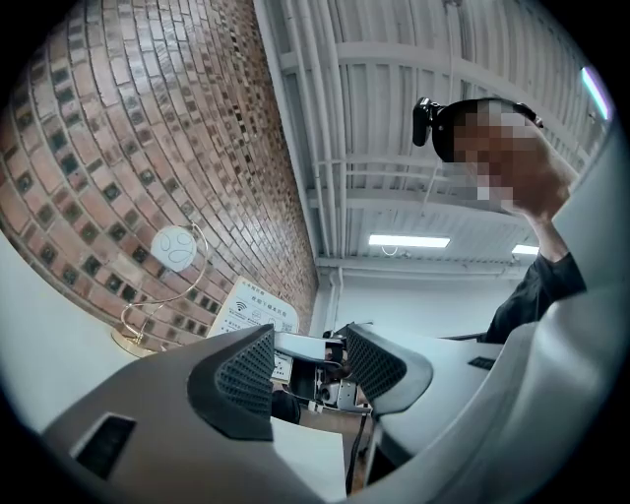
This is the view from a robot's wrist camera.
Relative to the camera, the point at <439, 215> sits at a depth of 195.8 cm.
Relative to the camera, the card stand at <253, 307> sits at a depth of 20.0 cm.
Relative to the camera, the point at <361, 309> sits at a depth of 281.0 cm.
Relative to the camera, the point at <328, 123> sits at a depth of 113.8 cm.
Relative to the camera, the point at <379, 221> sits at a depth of 241.2 cm.
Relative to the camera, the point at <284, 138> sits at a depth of 116.5 cm.
